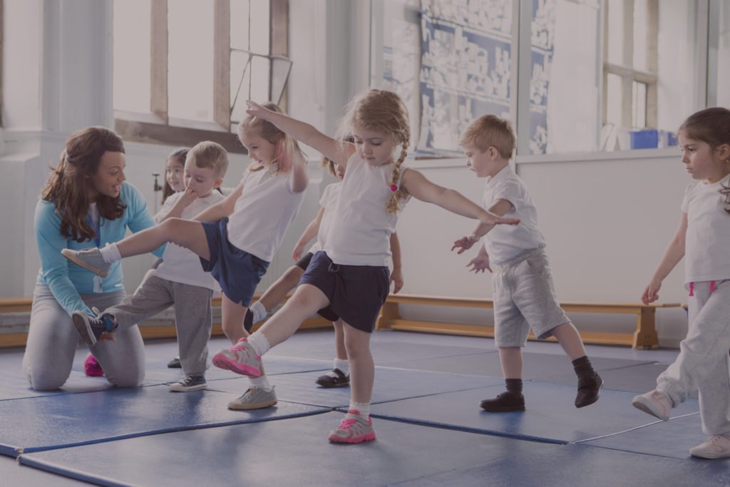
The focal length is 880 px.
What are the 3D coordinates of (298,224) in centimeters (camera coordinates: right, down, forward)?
(-58, -17, 770)

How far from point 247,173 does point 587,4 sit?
18.0ft

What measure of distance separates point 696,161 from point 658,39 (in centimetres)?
633

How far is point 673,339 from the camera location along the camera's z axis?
5949 mm

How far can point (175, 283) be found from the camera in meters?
3.92

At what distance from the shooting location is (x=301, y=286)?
288cm

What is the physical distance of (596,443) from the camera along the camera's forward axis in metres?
2.74

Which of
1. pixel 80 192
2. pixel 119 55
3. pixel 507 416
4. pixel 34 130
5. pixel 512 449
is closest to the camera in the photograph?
pixel 512 449

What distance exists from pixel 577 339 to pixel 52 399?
2048mm

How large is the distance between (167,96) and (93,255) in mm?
4144

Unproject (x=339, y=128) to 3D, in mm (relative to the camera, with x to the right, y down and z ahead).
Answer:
(-88, -400, 3066)

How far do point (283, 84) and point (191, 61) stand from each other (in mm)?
954

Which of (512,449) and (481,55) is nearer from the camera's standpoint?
(512,449)

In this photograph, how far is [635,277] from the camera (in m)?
6.18

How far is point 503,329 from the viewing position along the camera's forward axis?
344 cm

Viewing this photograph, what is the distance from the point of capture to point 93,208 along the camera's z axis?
3.93 m

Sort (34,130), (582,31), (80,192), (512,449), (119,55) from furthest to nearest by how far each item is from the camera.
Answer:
(582,31) > (119,55) > (34,130) > (80,192) > (512,449)

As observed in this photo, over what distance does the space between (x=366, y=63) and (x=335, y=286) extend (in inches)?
211

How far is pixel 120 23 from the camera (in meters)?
6.78

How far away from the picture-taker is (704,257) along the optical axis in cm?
263

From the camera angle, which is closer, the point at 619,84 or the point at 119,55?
the point at 119,55

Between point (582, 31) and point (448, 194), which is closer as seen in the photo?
point (448, 194)

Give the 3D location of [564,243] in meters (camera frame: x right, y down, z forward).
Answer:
(1.48, 0.00, 6.55)
